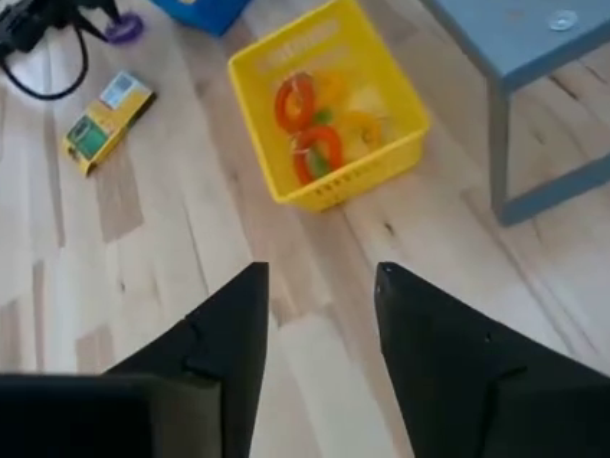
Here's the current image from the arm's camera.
<question>Which way and how far, horizontally and vertically, to line the fingers up with the yellow bin near (330, 41)? In centimeters, please. Reply in plain English.</question>
<answer>Roughly 3.1cm to the right and 4.5cm up.</answer>
<question>how far is the yellow bin near (330, 41) in front of gripper along the direction its pointing
In centimeters, please. Reply in plain English.</question>
<answer>31.6cm from the fingertips.</answer>
